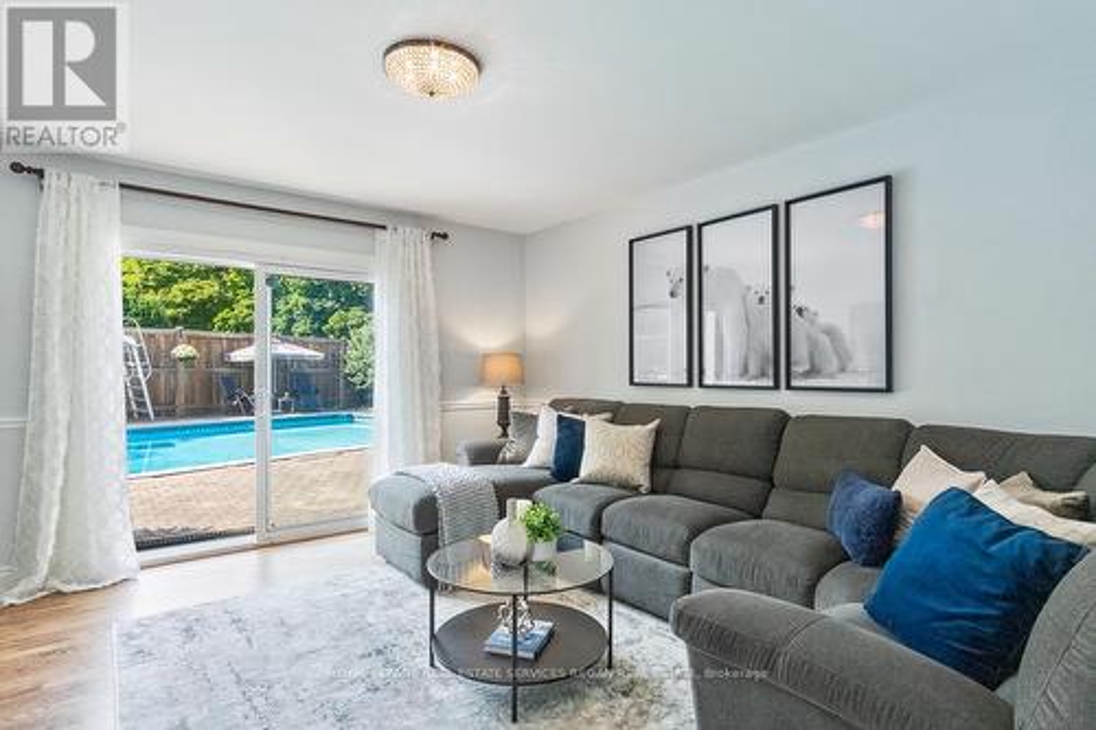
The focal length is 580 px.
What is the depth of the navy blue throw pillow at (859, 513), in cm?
216.6
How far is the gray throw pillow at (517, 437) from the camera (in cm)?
421.7
